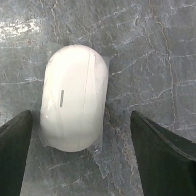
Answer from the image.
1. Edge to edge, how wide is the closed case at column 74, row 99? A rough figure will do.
0.04m
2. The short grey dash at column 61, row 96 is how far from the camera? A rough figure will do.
0.13m
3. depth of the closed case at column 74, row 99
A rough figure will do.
0.13m
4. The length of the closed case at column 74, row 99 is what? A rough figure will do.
0.07m
